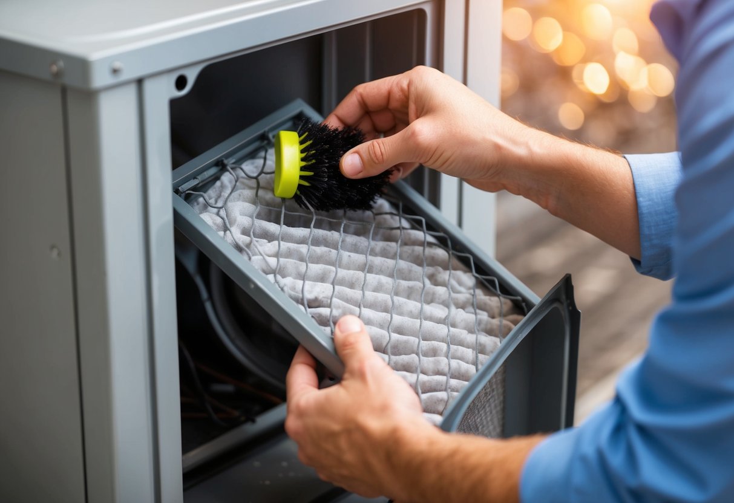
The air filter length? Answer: 0.356 meters
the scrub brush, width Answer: 0.073 meters
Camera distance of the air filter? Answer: 0.974 meters
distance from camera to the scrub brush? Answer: 0.978 meters
